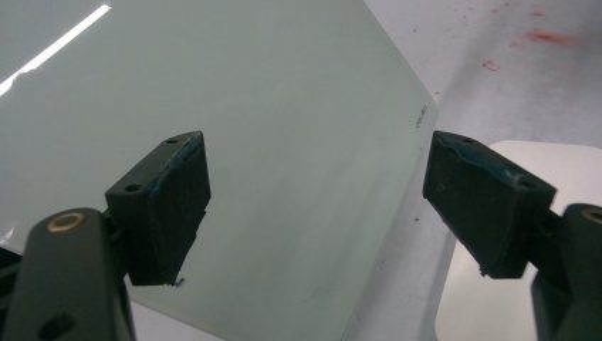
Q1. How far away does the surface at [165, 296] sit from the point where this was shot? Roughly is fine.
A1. 13 centimeters

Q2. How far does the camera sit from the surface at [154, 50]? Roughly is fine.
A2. 13 centimeters

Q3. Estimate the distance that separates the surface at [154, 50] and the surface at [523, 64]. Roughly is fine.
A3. 26 centimeters

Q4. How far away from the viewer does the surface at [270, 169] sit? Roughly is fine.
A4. 16 centimeters

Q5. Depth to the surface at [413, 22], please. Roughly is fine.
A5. 33 centimeters

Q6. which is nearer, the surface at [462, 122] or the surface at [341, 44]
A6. the surface at [341, 44]

